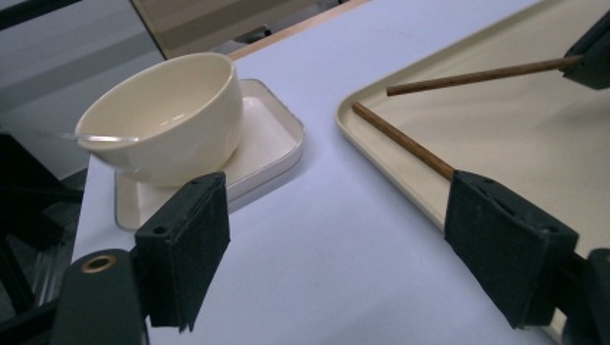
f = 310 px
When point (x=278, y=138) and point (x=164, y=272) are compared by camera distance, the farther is point (x=278, y=138).
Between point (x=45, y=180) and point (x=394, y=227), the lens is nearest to point (x=394, y=227).
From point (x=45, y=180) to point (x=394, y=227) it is 1.39 metres.
